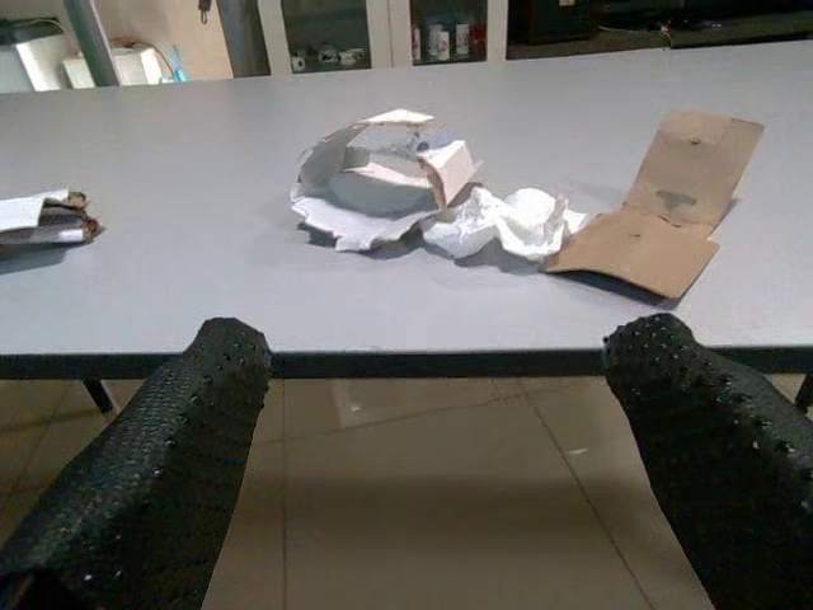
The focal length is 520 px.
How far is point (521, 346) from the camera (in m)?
0.223
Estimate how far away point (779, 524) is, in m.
0.060
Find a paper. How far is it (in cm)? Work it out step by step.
Location: (531, 223)
Edge pixels: (427, 219), (579, 227)
Apparent size = sqrt((579 - 427)^2 + (227 - 219)^2) = 152 px
Actual size: about 8.6 cm
Depth = focal length * actual size / apparent size = 520 * 8.6 / 152 = 29.4 cm
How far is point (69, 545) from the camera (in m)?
0.053
